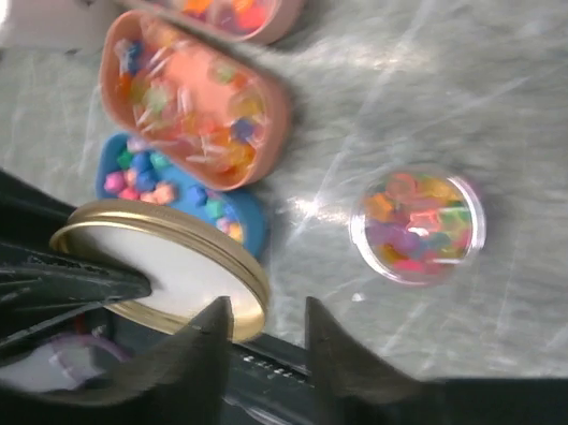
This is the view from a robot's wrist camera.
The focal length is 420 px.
Is the pointing axis of your fingers within 0.04 metres of the pink tray near (x=191, y=69)?
No
Does the lid near (x=191, y=263) lie closer than 0.061 metres to the tips of the claw?
Yes
Determine if the end effector, advanced 0.1 metres along its pointing direction, would still be short of the pink tray near (x=191, y=69).
Yes
I'm aiming for the blue tray near (x=242, y=206): left or right from here?
Compared with the jaws, the blue tray near (x=242, y=206) is off to the left.
Looking down the gripper's axis, how far ahead of the tips is the blue tray near (x=242, y=206)? (in m) A rough figure will do.
The fingertips would draw even with the blue tray near (x=242, y=206) after a forward move of 0.19 metres.
